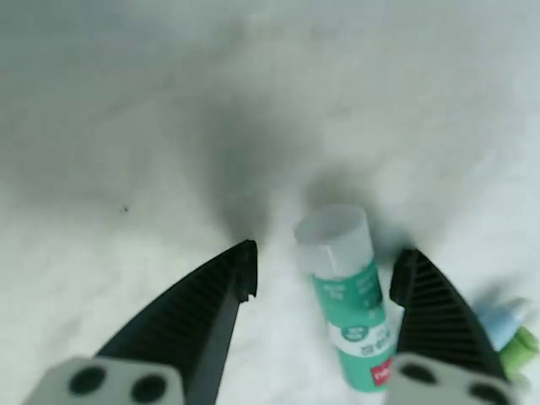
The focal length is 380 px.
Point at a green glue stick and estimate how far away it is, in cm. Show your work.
Position in the image: (332, 235)
Edge pixels: (321, 306), (380, 292)
Size in pixels = sqrt((380 - 321)^2 + (306 - 292)^2) = 61 px
True size: about 2.0 cm
Depth = focal length * true size / size in pixels = 380 * 2.0 / 61 = 12.5 cm
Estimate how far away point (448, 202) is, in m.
0.121
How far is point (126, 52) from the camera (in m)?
0.107
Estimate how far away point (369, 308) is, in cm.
12.4
